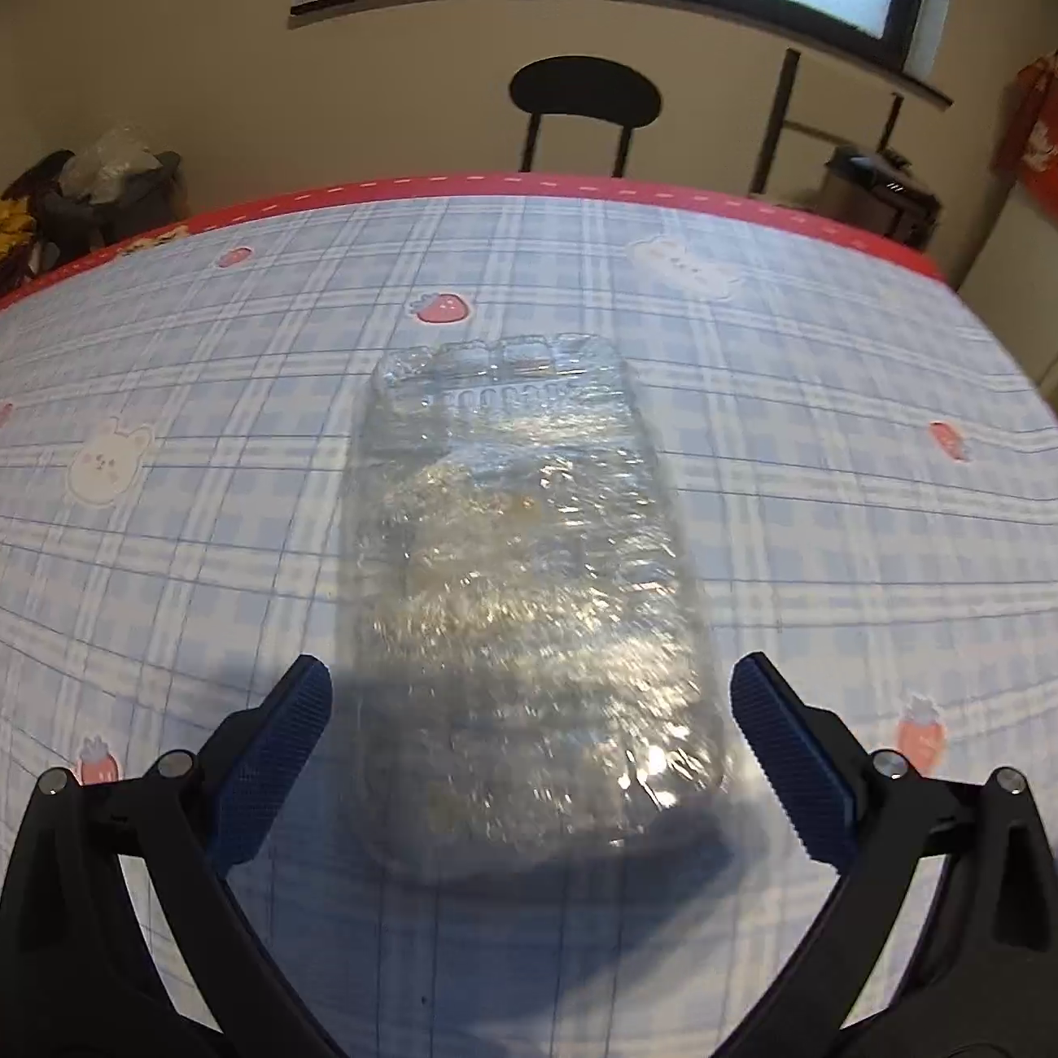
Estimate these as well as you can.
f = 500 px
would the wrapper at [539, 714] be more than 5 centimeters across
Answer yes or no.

Yes

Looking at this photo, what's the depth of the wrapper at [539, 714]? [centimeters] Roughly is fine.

14

